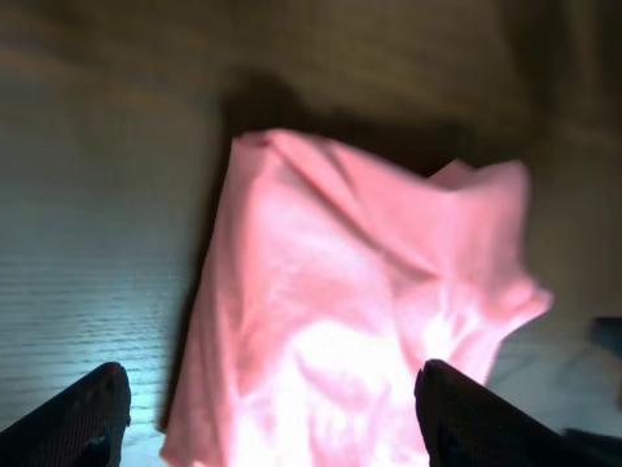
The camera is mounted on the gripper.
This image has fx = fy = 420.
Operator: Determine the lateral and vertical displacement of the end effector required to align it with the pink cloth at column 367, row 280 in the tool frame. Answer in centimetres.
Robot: 4.6 cm to the right, then 3.8 cm down
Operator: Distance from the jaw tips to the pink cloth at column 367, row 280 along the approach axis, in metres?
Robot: Roughly 0.103 m
